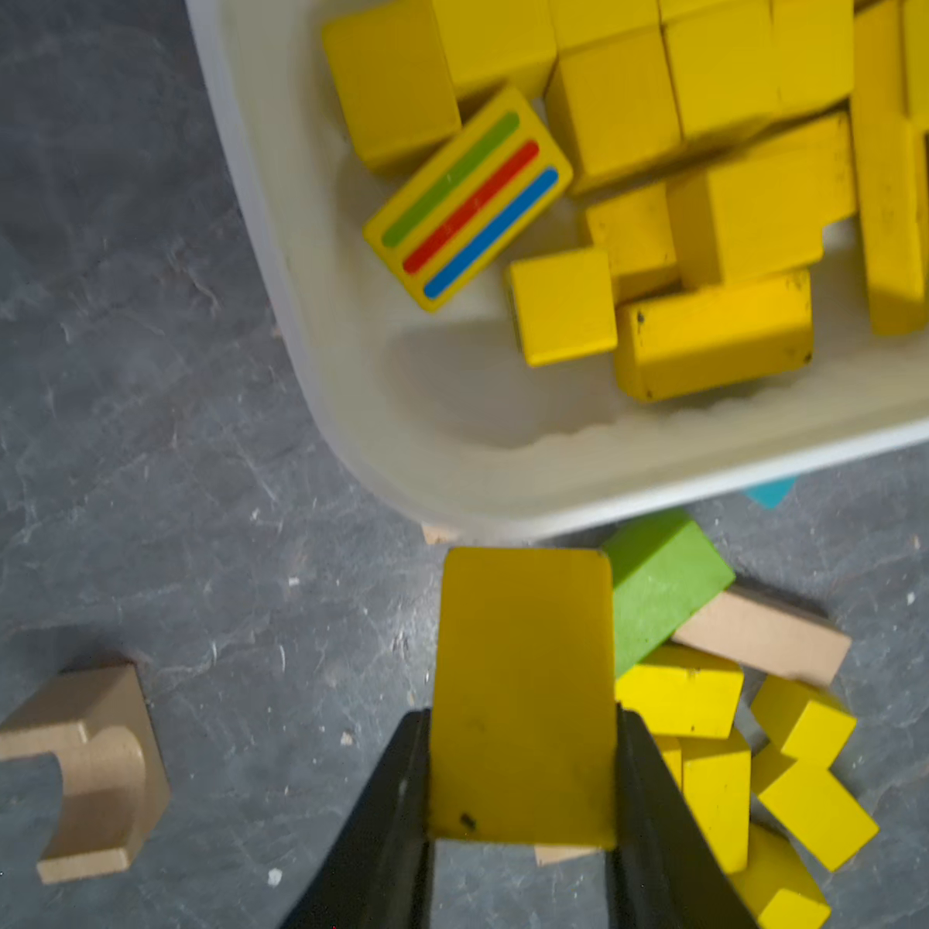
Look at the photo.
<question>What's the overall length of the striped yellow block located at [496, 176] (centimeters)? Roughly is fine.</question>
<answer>around 6 cm</answer>
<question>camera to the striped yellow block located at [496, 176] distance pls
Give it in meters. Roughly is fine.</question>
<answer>around 0.14 m</answer>
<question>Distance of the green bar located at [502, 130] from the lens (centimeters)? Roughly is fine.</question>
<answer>around 14 cm</answer>
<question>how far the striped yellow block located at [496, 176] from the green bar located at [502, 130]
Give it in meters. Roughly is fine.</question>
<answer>around 0.01 m</answer>
